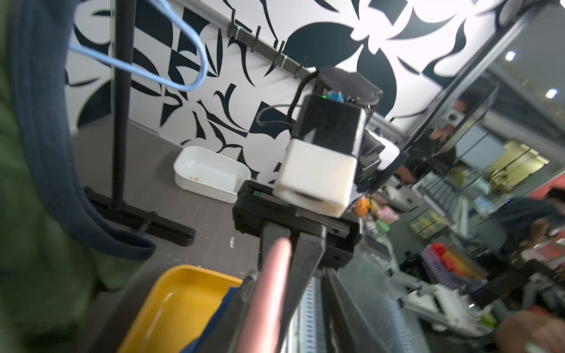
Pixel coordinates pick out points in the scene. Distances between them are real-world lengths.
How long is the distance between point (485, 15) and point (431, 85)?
0.636ft

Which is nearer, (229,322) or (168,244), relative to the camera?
(229,322)

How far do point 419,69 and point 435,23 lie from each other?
116mm

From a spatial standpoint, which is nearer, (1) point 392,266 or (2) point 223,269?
(2) point 223,269

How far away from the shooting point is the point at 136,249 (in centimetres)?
23.2

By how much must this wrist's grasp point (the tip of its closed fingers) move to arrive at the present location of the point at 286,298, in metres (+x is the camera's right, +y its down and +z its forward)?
(-0.001, 0.020, 0.020)

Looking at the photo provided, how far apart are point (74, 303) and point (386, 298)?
2.827 feet

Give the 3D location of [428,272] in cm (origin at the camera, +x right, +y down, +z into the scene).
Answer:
(89.2, 61.0, 125.5)

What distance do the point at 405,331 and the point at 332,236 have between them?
2.618ft

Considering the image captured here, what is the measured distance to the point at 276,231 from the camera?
0.443 feet

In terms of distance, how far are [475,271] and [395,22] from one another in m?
1.41

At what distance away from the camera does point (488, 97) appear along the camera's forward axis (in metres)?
0.53

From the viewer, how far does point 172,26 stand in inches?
23.66

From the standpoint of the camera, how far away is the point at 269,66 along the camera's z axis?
649mm

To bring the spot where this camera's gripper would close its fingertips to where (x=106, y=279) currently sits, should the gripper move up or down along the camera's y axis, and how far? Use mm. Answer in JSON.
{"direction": "down", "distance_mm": 73}

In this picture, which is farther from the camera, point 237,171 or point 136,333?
point 237,171

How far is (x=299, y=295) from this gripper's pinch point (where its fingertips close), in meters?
0.03

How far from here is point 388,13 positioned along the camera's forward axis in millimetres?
561

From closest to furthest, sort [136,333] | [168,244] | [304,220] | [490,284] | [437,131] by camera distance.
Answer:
[304,220], [136,333], [168,244], [437,131], [490,284]

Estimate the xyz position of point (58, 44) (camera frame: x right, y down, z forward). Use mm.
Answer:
(-110, -56, 94)

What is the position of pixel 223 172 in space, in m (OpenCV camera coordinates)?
(-0.257, 0.008, 0.783)

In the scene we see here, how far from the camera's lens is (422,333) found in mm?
714

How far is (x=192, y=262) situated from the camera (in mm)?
516

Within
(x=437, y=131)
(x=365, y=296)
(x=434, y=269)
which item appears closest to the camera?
(x=437, y=131)

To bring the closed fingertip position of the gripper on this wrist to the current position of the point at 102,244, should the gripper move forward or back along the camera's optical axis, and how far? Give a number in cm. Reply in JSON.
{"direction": "forward", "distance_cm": 10.4}

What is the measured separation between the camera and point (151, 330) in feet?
1.27

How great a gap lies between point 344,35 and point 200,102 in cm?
53.0
